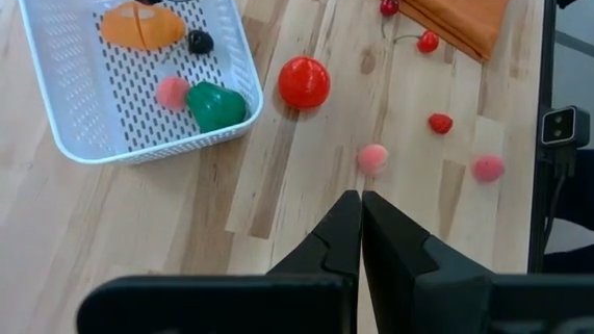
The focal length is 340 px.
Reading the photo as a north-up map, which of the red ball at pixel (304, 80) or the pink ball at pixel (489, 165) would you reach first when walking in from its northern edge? the red ball
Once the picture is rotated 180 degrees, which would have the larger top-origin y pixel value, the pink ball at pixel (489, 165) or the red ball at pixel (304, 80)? the red ball
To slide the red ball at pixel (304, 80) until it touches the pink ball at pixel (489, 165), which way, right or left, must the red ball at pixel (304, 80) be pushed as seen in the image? right
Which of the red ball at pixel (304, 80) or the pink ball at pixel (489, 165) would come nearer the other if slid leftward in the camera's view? the pink ball
